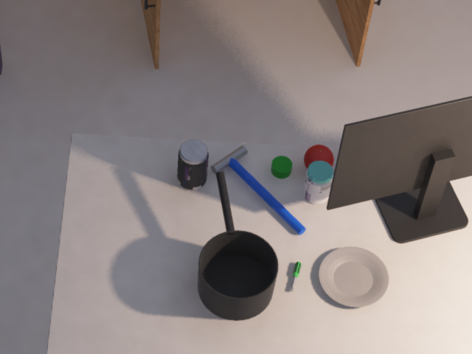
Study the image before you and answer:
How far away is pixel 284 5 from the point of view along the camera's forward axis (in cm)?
502.3

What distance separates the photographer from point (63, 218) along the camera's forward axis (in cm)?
354.4

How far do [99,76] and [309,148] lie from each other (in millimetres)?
1339

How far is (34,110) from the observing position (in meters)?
4.67

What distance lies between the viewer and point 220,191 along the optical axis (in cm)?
346.6

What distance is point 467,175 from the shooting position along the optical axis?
3548mm

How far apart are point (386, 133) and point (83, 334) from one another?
0.90 m

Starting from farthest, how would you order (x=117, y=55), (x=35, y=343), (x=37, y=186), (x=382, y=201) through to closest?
(x=117, y=55) → (x=37, y=186) → (x=35, y=343) → (x=382, y=201)

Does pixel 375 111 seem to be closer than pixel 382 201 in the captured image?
No

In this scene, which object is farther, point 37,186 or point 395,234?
point 37,186

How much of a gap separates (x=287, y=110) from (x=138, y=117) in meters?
0.52

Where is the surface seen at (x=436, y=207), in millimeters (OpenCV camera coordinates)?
(530, 81, 3581)

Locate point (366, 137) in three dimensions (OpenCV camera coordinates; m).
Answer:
(0.312, -0.095, 3.241)

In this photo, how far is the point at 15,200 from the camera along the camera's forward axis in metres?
4.45

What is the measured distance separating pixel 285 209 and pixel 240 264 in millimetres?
200

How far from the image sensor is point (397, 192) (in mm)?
3504

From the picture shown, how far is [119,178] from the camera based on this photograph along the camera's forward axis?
142.92 inches
